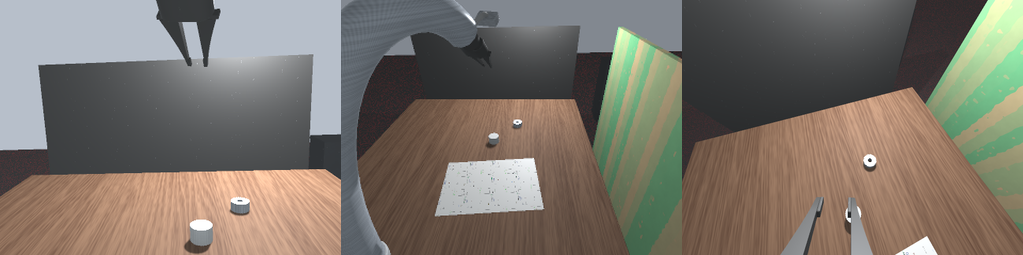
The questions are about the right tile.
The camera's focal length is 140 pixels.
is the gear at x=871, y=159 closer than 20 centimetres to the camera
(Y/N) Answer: N
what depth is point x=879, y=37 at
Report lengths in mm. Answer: Approximately 521 millimetres.
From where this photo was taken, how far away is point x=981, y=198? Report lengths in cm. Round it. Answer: Around 36 centimetres.
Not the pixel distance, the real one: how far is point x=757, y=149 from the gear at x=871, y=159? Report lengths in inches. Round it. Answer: Close to 15 inches.
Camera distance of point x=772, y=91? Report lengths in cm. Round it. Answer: I'd say 58 centimetres.
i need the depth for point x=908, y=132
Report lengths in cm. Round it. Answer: That's 47 centimetres.
